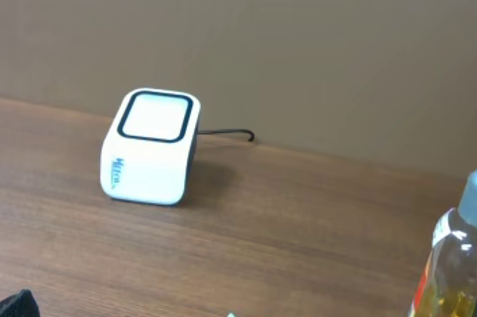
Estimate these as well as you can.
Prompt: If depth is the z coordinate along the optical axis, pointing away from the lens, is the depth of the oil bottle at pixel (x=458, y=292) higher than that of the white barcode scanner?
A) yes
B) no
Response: B

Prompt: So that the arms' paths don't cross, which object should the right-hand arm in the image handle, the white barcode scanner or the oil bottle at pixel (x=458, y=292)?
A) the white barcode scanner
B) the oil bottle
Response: B

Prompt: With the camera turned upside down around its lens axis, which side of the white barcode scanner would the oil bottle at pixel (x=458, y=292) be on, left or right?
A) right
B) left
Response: B

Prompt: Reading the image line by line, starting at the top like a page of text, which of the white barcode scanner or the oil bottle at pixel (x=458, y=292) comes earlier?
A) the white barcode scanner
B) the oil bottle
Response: A

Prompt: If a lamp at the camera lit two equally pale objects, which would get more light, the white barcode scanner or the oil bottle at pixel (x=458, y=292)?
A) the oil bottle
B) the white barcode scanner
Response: A

